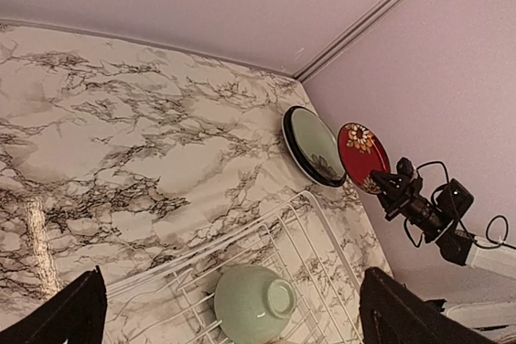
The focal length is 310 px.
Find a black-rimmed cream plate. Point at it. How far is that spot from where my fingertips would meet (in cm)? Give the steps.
Where the fingertips would meet: pixel (232, 291), depth ≈ 9.3 cm
Black-rimmed cream plate: pixel (311, 142), depth ≈ 71.2 cm
Forward = object depth - fingertip depth = 71.2 - 9.3 = 61.9 cm
Right of the fingertips ≈ 19.3 cm
Down from the fingertips ≈ -2.6 cm
Distance = sqrt(forward^2 + right^2 + down^2) = sqrt(61.9^2 + 19.3^2 + (-2.6)^2) = 64.9 cm
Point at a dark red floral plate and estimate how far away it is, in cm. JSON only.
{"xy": [362, 154], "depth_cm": 60.0}
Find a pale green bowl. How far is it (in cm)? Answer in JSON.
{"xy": [254, 300], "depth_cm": 32.8}
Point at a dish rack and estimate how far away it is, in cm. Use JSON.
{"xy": [163, 305], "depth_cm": 32.9}
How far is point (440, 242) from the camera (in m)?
0.486
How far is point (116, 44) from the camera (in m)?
0.525
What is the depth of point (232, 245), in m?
0.448
